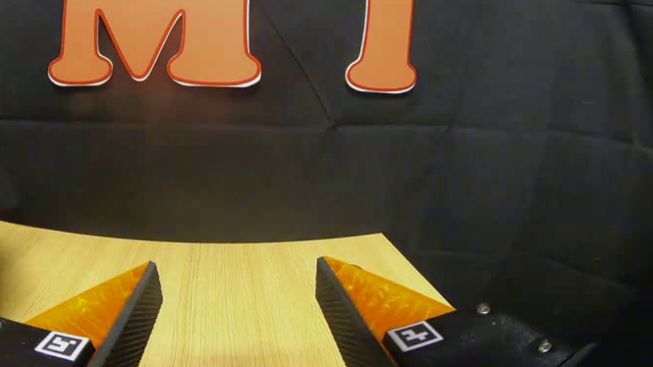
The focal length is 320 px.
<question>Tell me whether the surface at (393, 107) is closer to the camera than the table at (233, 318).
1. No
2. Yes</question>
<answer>1</answer>
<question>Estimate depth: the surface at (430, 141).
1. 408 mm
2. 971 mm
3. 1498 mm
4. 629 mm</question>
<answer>4</answer>
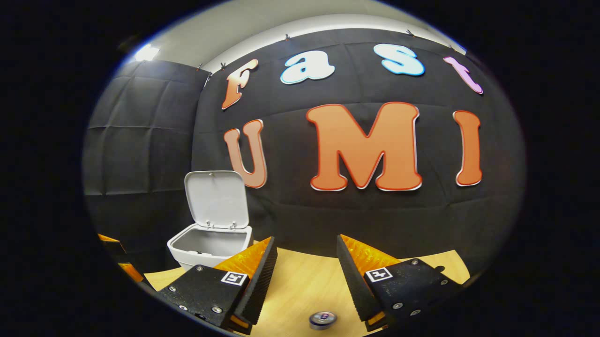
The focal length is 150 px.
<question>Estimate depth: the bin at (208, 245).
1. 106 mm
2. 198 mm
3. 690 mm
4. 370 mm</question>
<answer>4</answer>
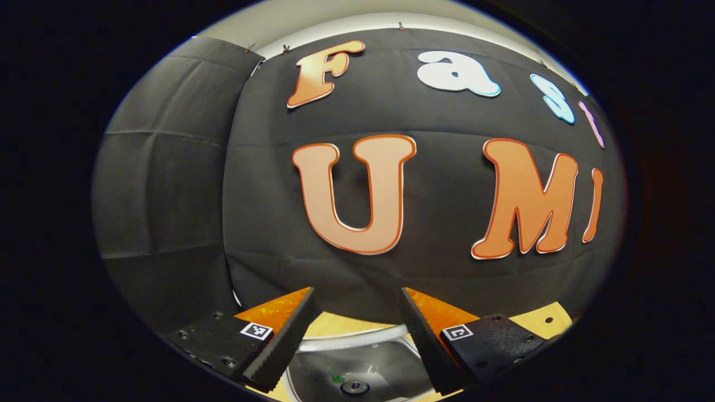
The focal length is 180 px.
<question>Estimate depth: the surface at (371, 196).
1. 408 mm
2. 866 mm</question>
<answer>1</answer>
